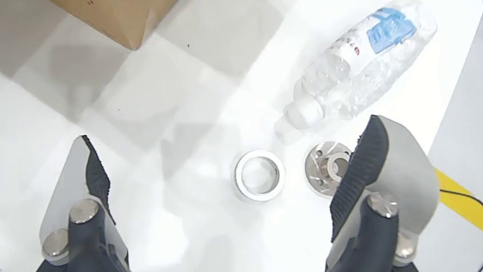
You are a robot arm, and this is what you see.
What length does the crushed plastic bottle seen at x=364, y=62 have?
7.4 inches.
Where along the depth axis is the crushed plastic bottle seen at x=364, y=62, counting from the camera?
11.0 inches.
